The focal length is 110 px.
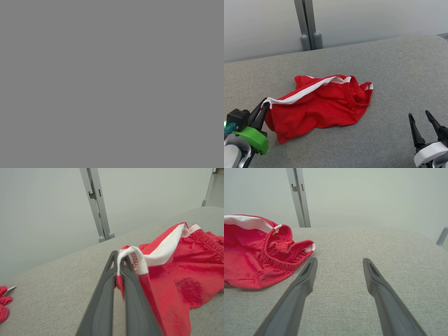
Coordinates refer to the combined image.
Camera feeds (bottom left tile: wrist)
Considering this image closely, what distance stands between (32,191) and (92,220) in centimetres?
29.8

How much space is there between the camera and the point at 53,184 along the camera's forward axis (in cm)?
49.0

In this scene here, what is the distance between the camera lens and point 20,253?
576 millimetres

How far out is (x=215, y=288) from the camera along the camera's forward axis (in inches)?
7.59

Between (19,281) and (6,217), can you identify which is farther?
(6,217)

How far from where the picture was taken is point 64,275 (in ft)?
1.02

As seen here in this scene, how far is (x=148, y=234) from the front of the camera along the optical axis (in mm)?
402

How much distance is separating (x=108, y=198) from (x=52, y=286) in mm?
524

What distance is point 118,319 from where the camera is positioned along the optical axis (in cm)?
20.0

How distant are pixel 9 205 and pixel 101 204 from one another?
0.41 m

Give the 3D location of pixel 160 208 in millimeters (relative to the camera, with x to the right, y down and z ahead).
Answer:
(351, -317, 801)

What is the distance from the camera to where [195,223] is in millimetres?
406

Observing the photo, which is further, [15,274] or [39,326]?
[15,274]

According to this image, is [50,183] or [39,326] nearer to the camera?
[39,326]

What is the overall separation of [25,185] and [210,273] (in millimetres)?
678

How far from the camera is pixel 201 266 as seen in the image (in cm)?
22.1

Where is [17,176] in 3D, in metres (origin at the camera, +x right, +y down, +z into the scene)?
(-0.373, -0.300, 0.427)

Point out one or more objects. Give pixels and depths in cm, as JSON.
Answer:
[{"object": "shorts", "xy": [187, 268], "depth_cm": 22.9}]
